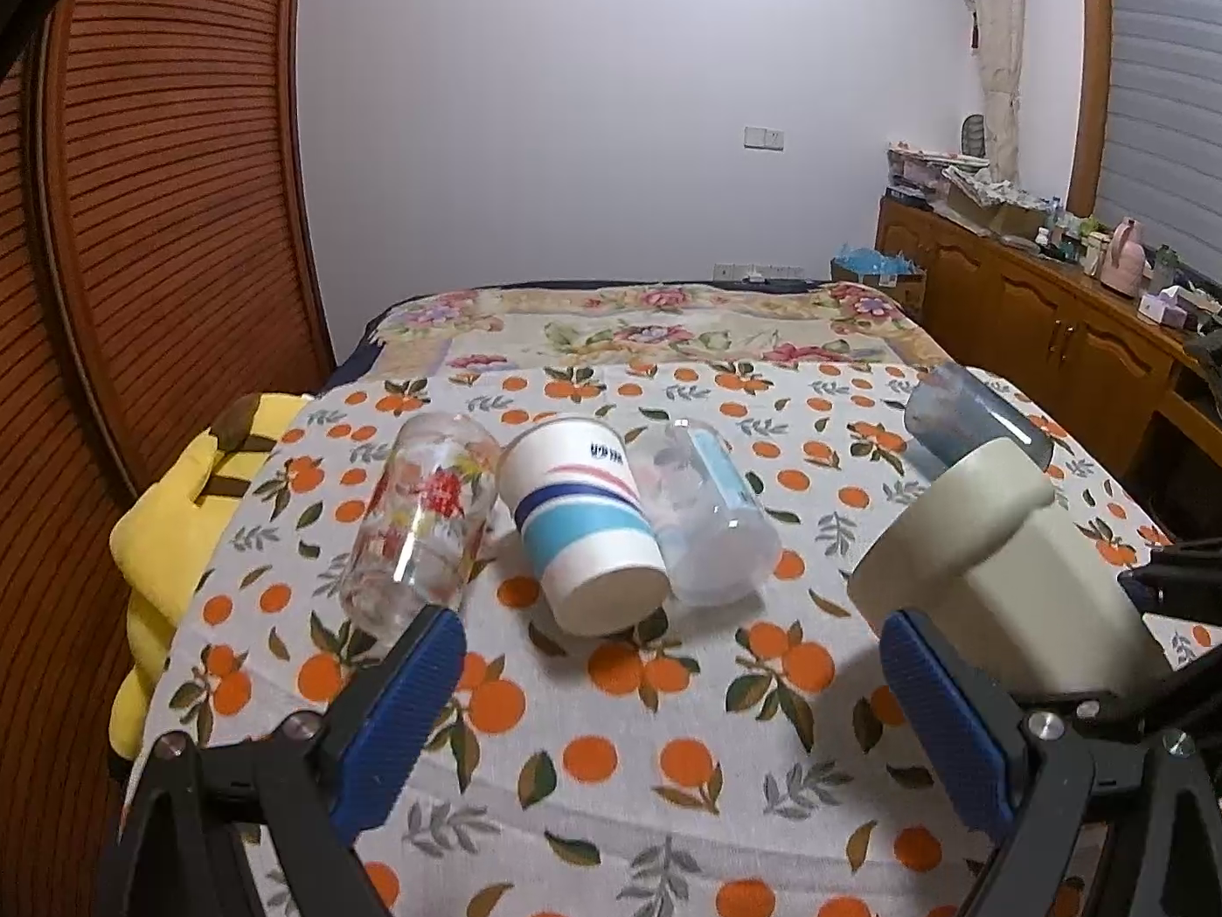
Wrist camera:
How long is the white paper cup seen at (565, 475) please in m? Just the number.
0.100
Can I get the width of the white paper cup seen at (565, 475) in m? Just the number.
0.054
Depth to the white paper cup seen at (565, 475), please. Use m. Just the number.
0.230
